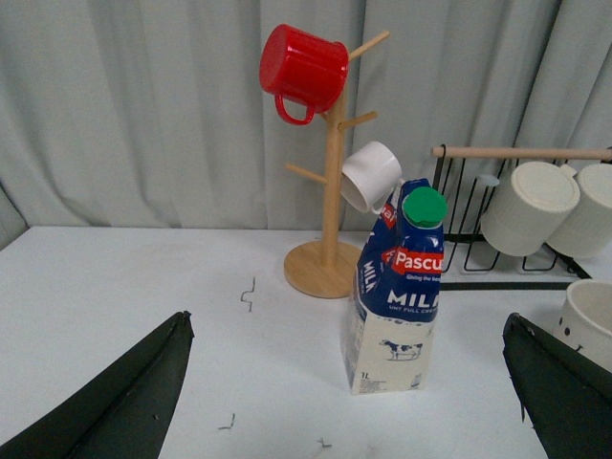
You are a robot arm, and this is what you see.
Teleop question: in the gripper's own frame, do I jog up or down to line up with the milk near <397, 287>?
In the end effector's frame, pointing straight at the milk near <397, 287> requires the gripper to move down.

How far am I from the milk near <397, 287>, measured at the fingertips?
The gap between the jaw tips and the milk near <397, 287> is about 0.197 m.

